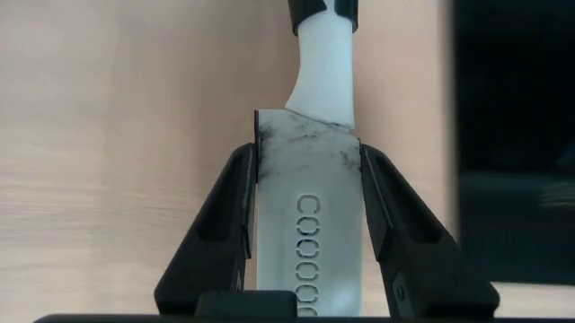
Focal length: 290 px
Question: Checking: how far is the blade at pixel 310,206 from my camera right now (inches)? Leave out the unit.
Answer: 4.6

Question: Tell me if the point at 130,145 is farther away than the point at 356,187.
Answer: Yes

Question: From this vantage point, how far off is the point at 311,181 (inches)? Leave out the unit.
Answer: 4.6

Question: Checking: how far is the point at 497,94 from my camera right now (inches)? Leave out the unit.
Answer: 8.9

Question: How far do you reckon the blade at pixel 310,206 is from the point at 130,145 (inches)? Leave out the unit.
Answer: 6.3

